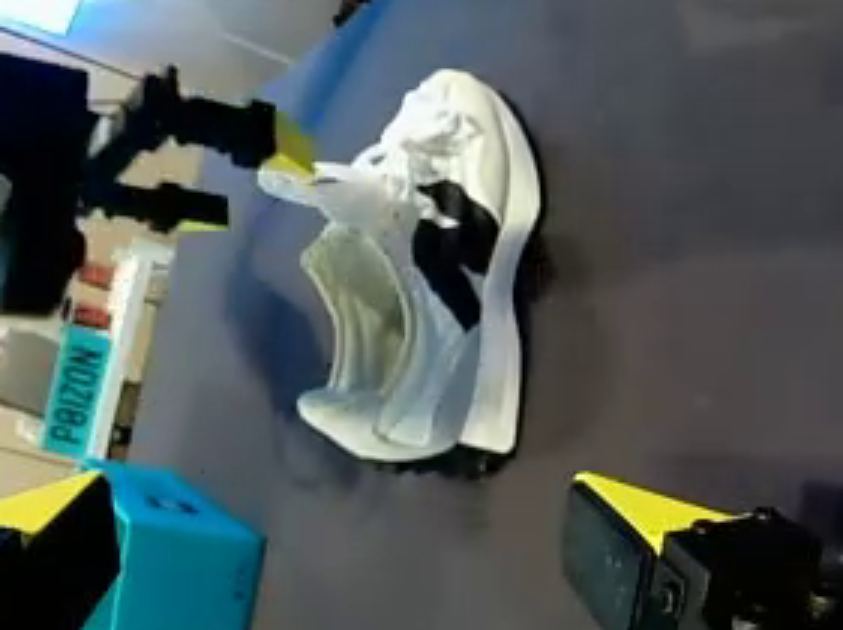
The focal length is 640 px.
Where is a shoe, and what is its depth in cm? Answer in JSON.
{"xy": [412, 262], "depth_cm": 35.8}
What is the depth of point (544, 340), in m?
0.371
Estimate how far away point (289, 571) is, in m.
0.530
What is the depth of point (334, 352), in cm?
58.7
